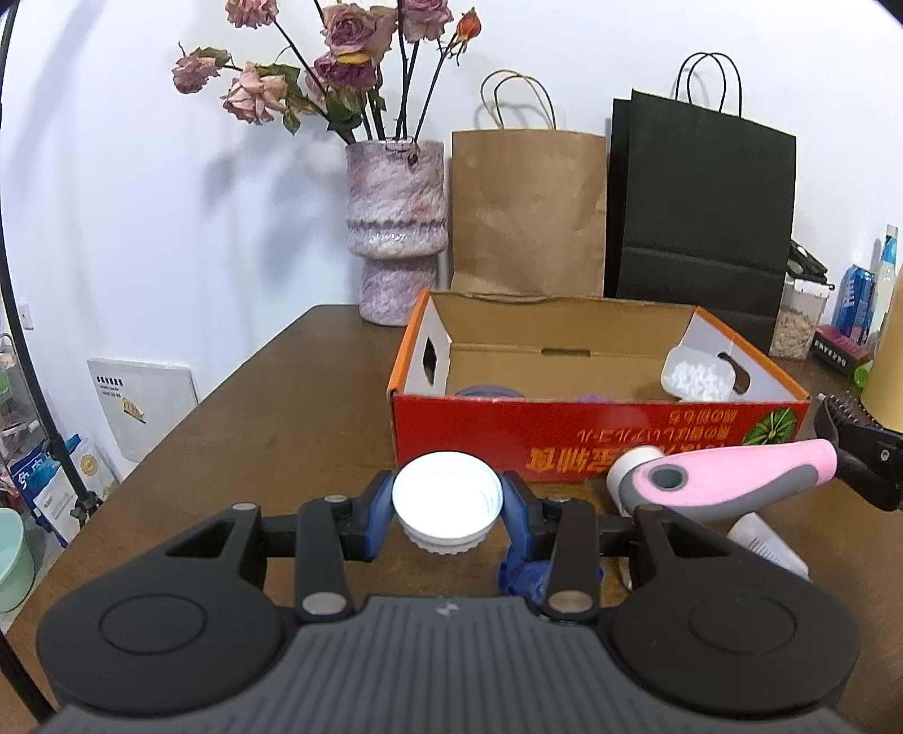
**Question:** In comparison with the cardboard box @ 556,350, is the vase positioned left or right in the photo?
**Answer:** left

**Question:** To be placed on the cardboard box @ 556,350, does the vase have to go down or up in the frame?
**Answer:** down

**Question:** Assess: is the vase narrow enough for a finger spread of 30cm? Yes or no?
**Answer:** yes

